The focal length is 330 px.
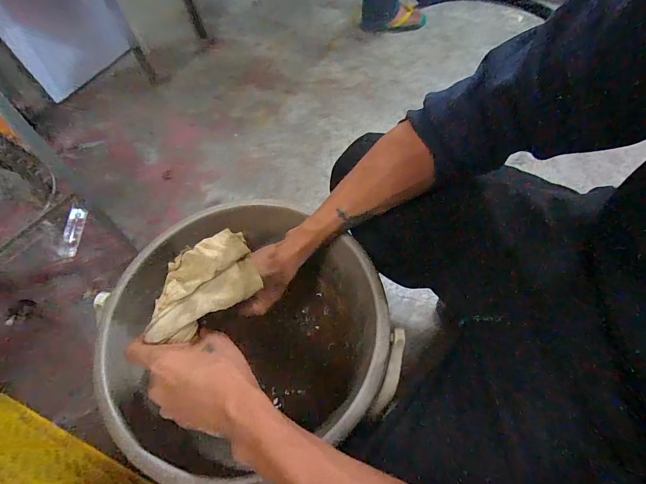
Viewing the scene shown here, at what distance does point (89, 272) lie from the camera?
744 millimetres

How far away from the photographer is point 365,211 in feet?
1.20

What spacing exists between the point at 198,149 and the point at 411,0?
903 mm

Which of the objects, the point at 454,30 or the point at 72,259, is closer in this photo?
the point at 72,259

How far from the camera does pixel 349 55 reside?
1.05 metres

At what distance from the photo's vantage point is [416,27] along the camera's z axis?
1105mm

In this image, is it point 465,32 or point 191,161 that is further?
point 465,32

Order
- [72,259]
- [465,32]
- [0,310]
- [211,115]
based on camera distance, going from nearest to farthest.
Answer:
[0,310], [72,259], [211,115], [465,32]

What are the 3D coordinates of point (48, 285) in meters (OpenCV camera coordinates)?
(-0.574, 0.089, 0.711)

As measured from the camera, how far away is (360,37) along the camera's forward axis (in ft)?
3.58

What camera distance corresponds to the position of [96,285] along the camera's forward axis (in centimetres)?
72.8

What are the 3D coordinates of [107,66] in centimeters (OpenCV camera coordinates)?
(-62.8, -51.5, 96.7)

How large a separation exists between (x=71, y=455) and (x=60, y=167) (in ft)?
2.15

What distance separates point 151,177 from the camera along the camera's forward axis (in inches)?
33.72

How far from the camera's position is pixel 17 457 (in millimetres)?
454

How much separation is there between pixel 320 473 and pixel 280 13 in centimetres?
128.7

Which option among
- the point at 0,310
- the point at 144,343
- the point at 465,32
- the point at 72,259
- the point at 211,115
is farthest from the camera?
the point at 465,32

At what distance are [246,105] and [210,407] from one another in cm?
88.3

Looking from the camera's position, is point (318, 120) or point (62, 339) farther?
point (318, 120)

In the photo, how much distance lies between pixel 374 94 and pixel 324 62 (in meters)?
0.19

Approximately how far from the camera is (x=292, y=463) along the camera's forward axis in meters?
0.25

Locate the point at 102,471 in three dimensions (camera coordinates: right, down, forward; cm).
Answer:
(-32.9, 34.3, 51.5)

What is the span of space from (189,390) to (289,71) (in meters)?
0.96
